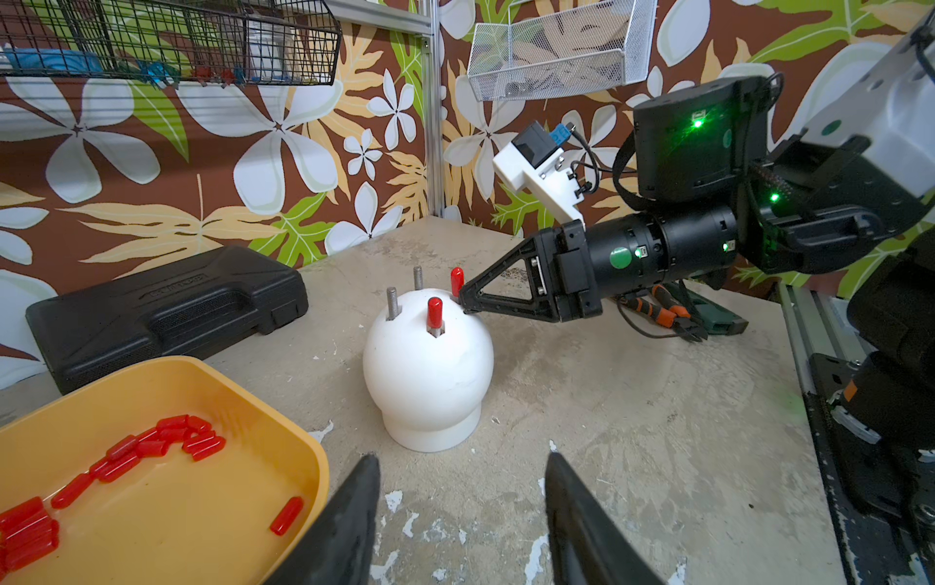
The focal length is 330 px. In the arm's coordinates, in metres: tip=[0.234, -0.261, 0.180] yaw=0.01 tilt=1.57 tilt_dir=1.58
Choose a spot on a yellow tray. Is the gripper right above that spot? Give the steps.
Yellow tray: pixel (173, 525)
Spot straight below the gripper: below the picture
Offset right in the picture ≈ -0.210 m
Offset up in the picture ≈ 0.077 m
Picture right, in the arm's axes = (cos(yaw), sin(yaw)) = (cos(0.01), sin(0.01)) = (1.000, 0.010)
Picture up, in the arm's axes = (-sin(yaw), cos(yaw)) = (-0.010, 1.000)
Move = offset right × picture right + offset up × picture up = -0.210 × (1.000, 0.010) + 0.077 × (-0.010, 1.000) = (-0.211, 0.075) m
New position = tip + move = (0.234, -0.261) + (-0.211, 0.075) = (0.023, -0.186) m
Length of the move = √((-0.211)² + 0.075²) = 0.224 m
Lined up (within 0.02 m)? 0.224 ≥ 0.02, so no
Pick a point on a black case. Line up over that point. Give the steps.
Black case: pixel (186, 307)
Spot straight below the gripper: below the picture
Offset right in the picture ≈ -0.317 m
Offset up in the picture ≈ 0.264 m
Picture right, in the arm's axes = (cos(yaw), sin(yaw)) = (cos(0.01), sin(0.01)) = (1.000, 0.010)
Picture up, in the arm's axes = (-sin(yaw), cos(yaw)) = (-0.010, 1.000)
Move = offset right × picture right + offset up × picture up = -0.317 × (1.000, 0.010) + 0.264 × (-0.010, 1.000) = (-0.320, 0.261) m
New position = tip + move = (0.234, -0.261) + (-0.320, 0.261) = (-0.086, 0.000) m
Length of the move = √((-0.320)² + 0.261²) = 0.413 m
Lined up before the move (within 0.02 m)? 0.413 ≥ 0.02, so no
